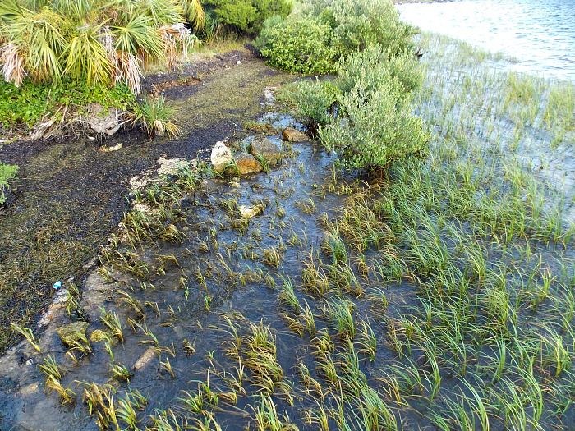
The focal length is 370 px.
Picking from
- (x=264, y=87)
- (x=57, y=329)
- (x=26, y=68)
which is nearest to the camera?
(x=57, y=329)

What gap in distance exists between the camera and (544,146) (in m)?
9.42

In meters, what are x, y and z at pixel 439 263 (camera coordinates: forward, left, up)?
(5.70, -2.35, -0.74)

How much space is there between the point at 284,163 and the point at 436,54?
15075 mm

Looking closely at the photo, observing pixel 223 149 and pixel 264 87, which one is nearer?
pixel 223 149

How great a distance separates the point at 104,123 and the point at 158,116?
137cm

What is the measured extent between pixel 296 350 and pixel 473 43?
25.0 m

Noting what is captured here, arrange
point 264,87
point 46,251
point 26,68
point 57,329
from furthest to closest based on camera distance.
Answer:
point 264,87 → point 26,68 → point 46,251 → point 57,329

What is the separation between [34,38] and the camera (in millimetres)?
8008

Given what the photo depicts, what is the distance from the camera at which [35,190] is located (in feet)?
24.4

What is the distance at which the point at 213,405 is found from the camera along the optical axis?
4.02 meters

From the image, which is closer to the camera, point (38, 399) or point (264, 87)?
point (38, 399)

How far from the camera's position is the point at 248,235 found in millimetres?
6789

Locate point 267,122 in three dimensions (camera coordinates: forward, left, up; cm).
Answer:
(1153, 63, 292)

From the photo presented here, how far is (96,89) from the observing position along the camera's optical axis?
30.5ft

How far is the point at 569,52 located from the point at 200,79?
1865cm

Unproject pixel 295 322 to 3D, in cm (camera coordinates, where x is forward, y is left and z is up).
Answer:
(495, -11, -144)

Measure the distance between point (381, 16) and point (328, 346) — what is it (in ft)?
51.5

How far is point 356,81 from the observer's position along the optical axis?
1047 cm

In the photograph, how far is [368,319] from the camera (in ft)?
16.6

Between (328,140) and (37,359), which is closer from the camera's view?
(37,359)

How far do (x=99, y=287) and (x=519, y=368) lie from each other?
5666 mm

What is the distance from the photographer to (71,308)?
5145 mm
